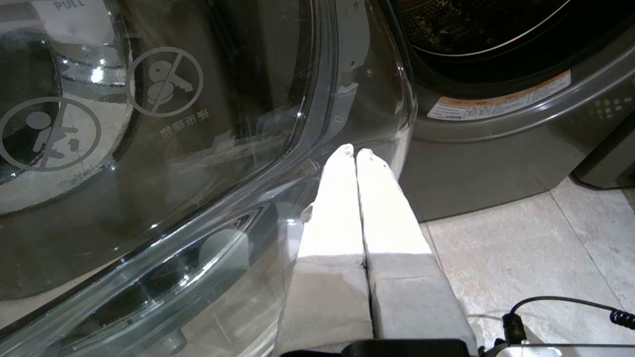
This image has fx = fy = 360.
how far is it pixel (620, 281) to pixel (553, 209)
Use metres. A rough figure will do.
about 0.19 metres
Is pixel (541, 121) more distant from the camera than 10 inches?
yes
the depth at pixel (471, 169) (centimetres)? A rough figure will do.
about 67 centimetres
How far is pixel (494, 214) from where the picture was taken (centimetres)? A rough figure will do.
about 84 centimetres
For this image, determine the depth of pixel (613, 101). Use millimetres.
about 610 millimetres
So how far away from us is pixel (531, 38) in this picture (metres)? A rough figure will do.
about 0.60 metres
